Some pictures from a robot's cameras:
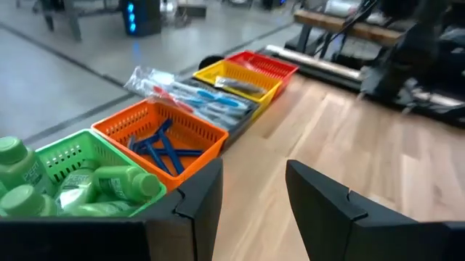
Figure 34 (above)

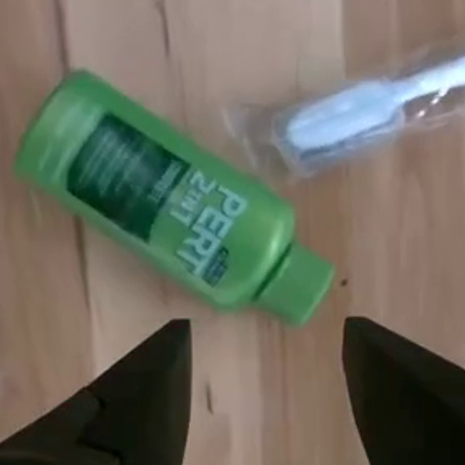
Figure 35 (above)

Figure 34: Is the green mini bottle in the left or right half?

Left

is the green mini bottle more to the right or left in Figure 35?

Left

